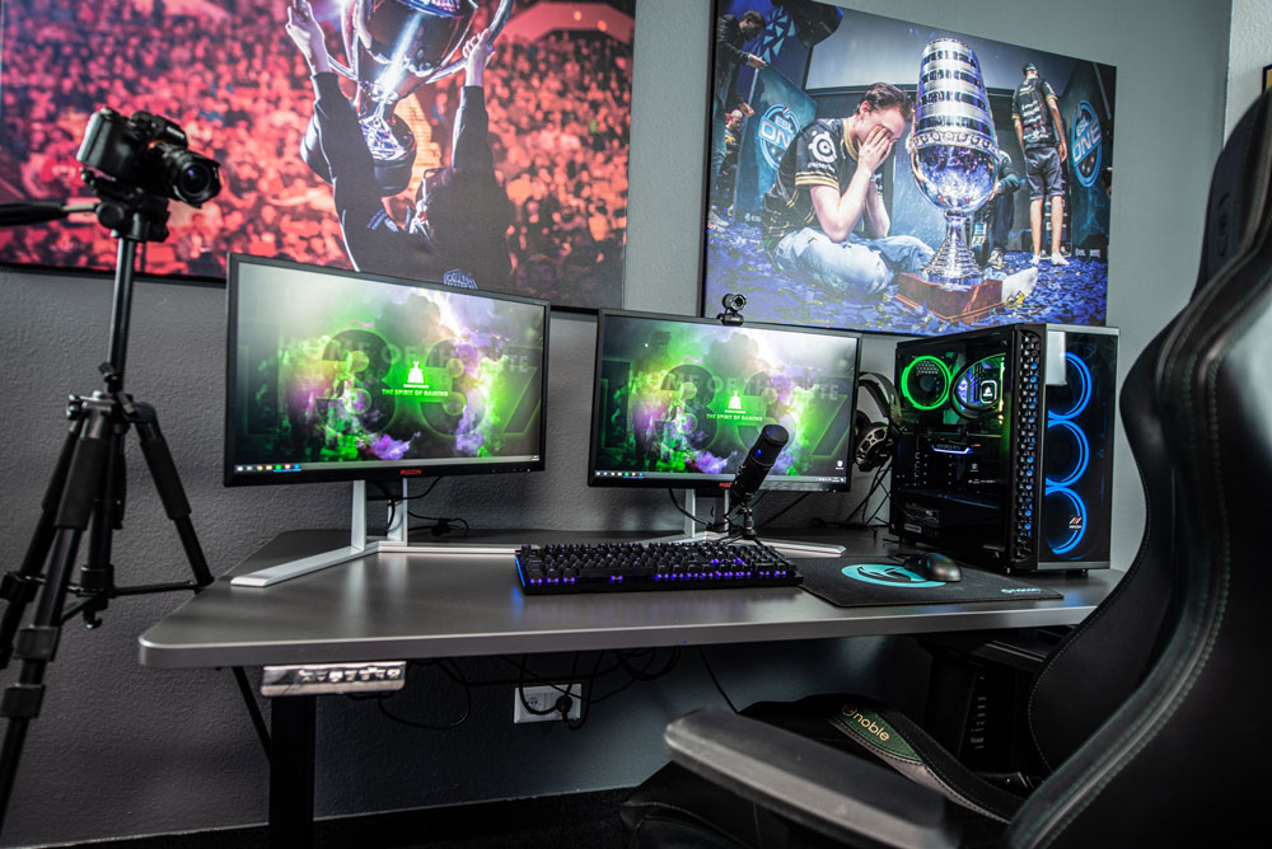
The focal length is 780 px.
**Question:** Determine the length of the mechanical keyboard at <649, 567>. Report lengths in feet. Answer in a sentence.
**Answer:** I'd guess 1.4 feet.

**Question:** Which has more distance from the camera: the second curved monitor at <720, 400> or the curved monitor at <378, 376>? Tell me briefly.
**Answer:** Looks like the second curved monitor.

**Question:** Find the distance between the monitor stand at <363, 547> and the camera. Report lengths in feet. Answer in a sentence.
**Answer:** It's roughly 4.5 feet from the lens.

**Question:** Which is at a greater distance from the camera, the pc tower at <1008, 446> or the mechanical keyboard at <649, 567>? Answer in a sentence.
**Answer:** The pc tower is deeper.

